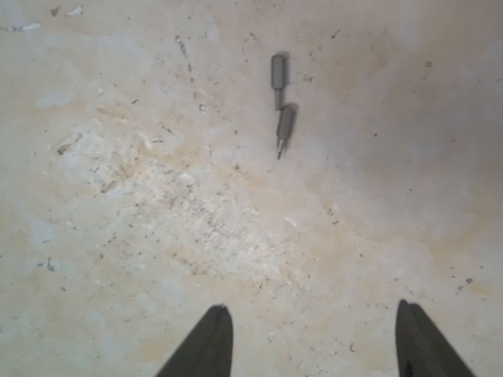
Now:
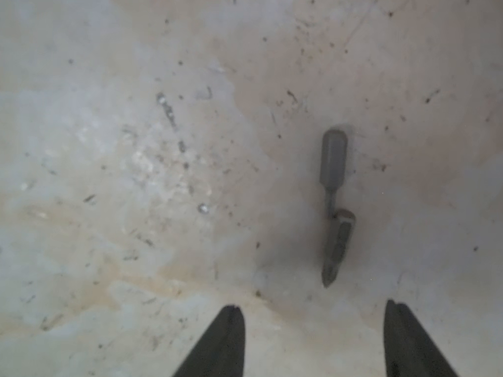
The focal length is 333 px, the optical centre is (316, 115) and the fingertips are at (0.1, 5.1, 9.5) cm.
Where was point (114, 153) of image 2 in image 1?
[151, 72]
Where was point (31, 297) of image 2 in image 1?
[96, 168]
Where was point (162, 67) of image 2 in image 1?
[179, 20]
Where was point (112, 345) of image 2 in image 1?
[144, 204]
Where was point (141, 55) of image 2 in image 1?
[167, 14]
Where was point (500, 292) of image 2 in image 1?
[396, 167]
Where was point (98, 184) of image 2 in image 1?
[140, 92]
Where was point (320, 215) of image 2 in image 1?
[273, 110]
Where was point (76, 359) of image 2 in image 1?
[121, 215]
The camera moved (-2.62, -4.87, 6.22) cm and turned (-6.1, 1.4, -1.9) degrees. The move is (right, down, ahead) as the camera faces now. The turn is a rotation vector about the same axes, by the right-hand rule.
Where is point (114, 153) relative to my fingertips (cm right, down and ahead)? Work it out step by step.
In image 1: (151, 72)
Lens distortion: small
Without the rotation = (151, 72) rotated by (6.1, -1.4, 1.9) degrees = (139, 29)
Shift in y = 29 - 153 = -124 px
Pixels from centre = 29 - 115 = -86 px
Depth = (focal length * move down - pixels from centre * move ahead) / shift = (333 * (-4.87) - (-86) * 6.22) / (-124) = (-1621.71 - (-534.92)) / (-124) = -1086.79 / (-124) = 8.8 cm
Right of the camera = (x - centre x) * depth / focal length = (114 - 316) * 8.8 / 333 = -5.3 cm
Down from the camera = (y - centre y) * depth / focal length = (153 - 115) * 8.8 / 333 = 1.0 cm
Offset = (right, down, depth) - fingertips = (-5.3, 1.0, 8.8) - (0.1, 5.1, 9.5) = (-5.4, -4.1, -0.7) cm
Between the fingers? no
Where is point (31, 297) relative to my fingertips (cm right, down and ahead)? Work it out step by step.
In image 1: (96, 168)
Lens distortion: small
Without the rotation = (96, 168) rotated by (6.1, -1.4, 1.9) degrees = (85, 125)
Shift in y = 125 - 297 = -172 px
Pixels from centre = 125 - 115 = 10 px
Depth = (focal length * move down - pixels from centre * move ahead) / shift = (333 * (-4.87) - 10 * 6.22) / (-172) = (-1621.71 - 62.2) / (-172) = -1683.91 / (-172) = 9.8 cm
Right of the camera ≈ -8.4 cm
Down from the camera ≈ 5.0 cm
Offset = (right, down, depth) - fingertips = (-8.4, 5.0, 9.8) - (0.1, 5.1, 9.5) = (-8.5, -0.1, 0.3) cm
Between the fingers? no
